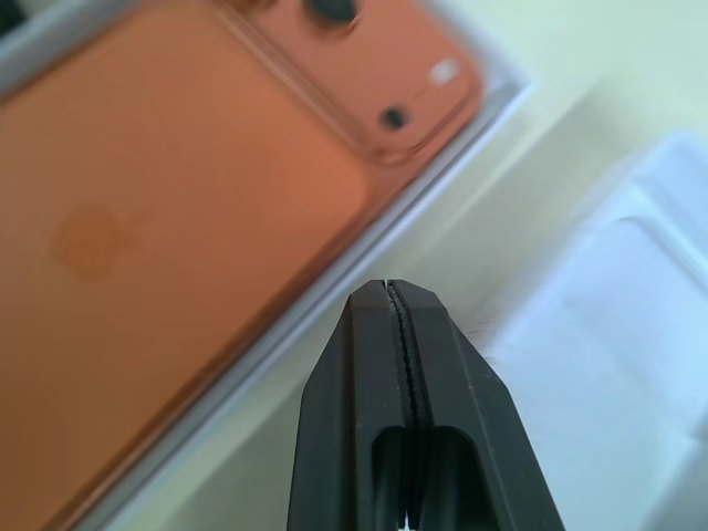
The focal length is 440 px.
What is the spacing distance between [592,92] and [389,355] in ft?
0.411

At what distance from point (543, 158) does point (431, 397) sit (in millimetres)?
104

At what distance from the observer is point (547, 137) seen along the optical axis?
13.7cm

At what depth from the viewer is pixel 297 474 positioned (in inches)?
2.26

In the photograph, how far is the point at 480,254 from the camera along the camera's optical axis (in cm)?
12.6

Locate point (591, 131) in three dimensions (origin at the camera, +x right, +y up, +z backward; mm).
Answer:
(78, 43, -139)

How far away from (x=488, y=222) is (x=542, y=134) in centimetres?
3.6

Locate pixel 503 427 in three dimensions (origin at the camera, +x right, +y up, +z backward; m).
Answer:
(0.022, -0.023, -0.060)

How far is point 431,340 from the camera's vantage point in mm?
70

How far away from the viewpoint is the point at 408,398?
0.063 m

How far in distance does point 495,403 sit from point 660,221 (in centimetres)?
11.1

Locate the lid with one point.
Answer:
[621,333]

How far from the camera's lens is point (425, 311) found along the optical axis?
0.076m

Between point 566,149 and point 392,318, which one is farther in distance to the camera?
point 566,149

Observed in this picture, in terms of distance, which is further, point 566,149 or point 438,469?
point 566,149

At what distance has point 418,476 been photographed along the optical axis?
0.199 feet

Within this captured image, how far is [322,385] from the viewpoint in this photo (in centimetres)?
6.7
